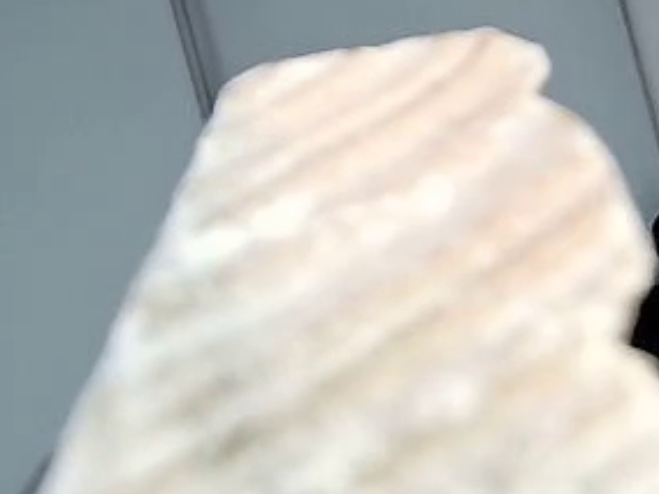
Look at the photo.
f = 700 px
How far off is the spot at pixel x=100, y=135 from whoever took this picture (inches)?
59.3
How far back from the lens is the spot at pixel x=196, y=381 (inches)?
2.5
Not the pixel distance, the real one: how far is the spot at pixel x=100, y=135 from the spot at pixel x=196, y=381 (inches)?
60.5
